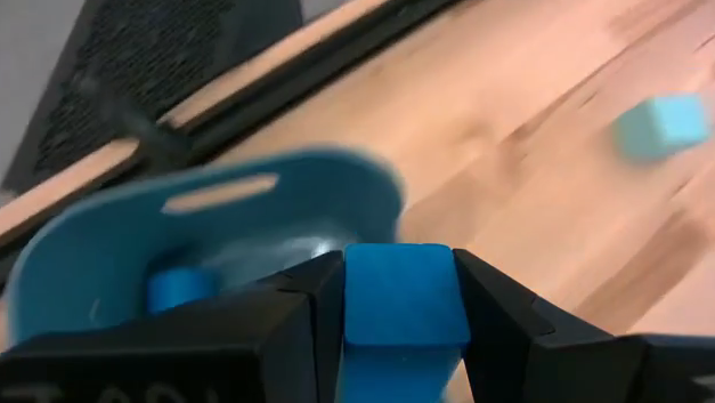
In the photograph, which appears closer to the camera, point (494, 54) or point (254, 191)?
point (254, 191)

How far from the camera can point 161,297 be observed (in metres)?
0.173

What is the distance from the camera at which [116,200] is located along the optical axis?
138 millimetres

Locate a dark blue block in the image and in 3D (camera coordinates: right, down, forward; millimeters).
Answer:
[403,299], at (11, 24, 89)

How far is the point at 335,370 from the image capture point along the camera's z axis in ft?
0.285

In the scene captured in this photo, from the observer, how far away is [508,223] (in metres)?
0.223

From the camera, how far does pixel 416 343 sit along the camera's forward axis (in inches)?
3.20

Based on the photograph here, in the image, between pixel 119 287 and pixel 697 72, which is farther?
pixel 697 72

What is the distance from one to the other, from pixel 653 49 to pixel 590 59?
0.163 feet

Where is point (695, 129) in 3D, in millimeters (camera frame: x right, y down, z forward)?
(196, -42, 212)

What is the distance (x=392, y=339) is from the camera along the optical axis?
0.082 meters

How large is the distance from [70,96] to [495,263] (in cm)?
58.3

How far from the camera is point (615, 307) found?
213 millimetres

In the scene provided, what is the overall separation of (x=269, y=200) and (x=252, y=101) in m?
0.082

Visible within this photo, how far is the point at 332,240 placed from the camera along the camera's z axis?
0.689 ft

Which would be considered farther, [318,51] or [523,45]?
[523,45]

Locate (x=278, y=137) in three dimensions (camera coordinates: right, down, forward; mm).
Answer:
(-49, -40, 230)

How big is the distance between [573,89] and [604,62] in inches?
1.37
